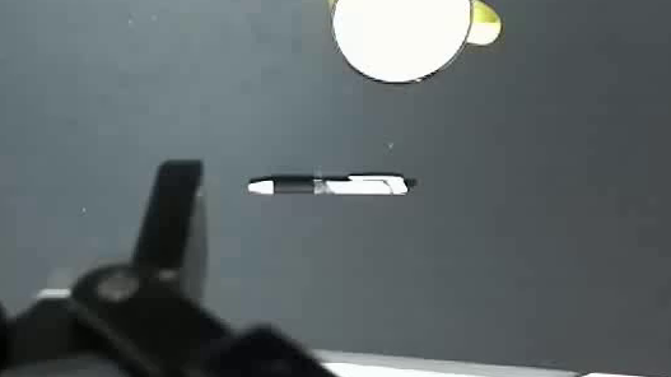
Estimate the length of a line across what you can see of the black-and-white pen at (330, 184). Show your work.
Actual size ≈ 14.0 cm
Opposite edges: (246, 184), (414, 184)
Size in pixels = 414 − 246 = 168 px
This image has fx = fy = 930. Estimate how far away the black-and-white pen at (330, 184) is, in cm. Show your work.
Depth = focal length × actual size ÷ size in pixels = 930 × 14.0 ÷ 168 = 77.5 cm
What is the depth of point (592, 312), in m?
0.87
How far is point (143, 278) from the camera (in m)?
0.12
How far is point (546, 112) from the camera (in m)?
0.77
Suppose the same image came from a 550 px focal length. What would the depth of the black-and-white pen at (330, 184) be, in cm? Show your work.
Depth = focal length × actual size ÷ size in pixels = 550 × 14.0 ÷ 168 = 45.8 cm
